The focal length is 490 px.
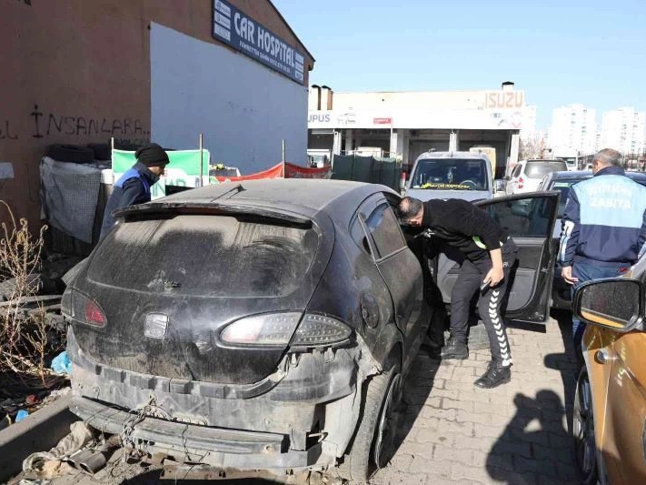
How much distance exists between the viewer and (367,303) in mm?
2706

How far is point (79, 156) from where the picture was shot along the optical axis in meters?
8.03

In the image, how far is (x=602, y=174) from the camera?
4048mm

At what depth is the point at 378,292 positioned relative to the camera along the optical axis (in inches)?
115

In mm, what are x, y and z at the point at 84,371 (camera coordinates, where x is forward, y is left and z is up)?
(2760, 1331, -722)

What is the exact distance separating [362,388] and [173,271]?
3.86ft

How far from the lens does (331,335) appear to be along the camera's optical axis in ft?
7.82

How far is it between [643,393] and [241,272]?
1784mm

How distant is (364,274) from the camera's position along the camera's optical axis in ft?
9.34

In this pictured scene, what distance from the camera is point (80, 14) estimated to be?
876 cm

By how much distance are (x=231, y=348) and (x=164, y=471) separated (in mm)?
1188

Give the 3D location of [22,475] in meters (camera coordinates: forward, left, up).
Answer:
(2.96, 1.80, -1.40)

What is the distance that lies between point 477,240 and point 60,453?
3383mm

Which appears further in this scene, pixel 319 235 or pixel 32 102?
pixel 32 102

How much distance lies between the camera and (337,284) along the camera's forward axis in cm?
253

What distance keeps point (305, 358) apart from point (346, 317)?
287mm

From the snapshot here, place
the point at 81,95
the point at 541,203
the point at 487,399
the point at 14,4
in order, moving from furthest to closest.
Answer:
the point at 81,95
the point at 14,4
the point at 541,203
the point at 487,399

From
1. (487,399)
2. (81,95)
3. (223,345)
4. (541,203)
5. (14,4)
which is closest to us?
(223,345)

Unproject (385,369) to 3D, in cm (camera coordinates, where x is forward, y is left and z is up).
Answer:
(280, -36, -72)

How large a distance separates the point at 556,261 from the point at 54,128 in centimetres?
791

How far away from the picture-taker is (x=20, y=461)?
9.92ft

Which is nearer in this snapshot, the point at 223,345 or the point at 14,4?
the point at 223,345

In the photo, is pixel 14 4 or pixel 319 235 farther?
pixel 14 4
